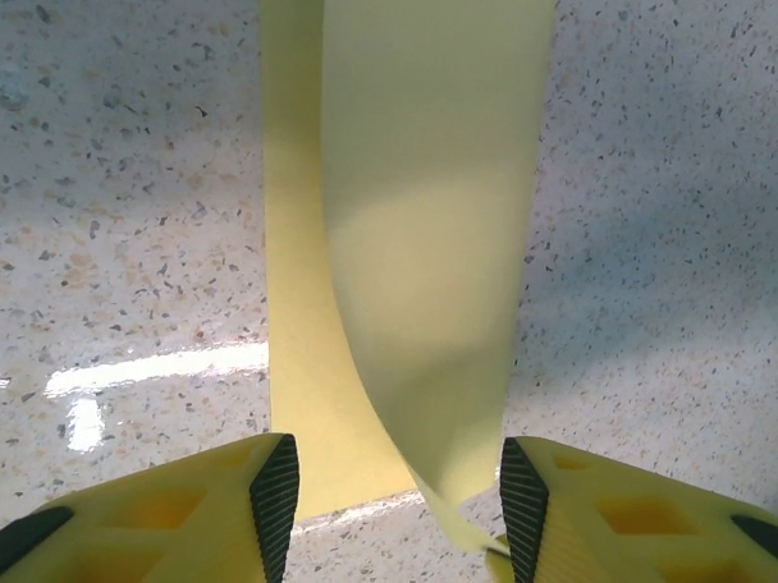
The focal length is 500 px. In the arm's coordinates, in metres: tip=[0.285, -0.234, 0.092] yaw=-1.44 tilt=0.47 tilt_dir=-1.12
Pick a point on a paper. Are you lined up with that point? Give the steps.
Paper: pixel (431, 58)
Spot straight below the gripper: (291, 307)
Offset right in the image ≈ 0.049 m
Offset up in the image ≈ 0.077 m
Image right, in the arm's axes = (cos(yaw), sin(yaw)) = (cos(-1.44), sin(-1.44)) = (0.130, -0.991)
Image up, in the arm's axes = (-sin(yaw), cos(yaw)) = (0.991, 0.130)
Move = offset right · image right + offset up · image up = 0.049 · (0.130, -0.991) + 0.077 · (0.991, 0.130) = (0.083, -0.039) m
Goal = tip + move = (0.285, -0.234) + (0.083, -0.039) = (0.368, -0.273) m
Distance to move = √(0.083² + (-0.039)²) = 0.092 m
Lined up (within 0.02 m)? 0.092 ≥ 0.02, so no
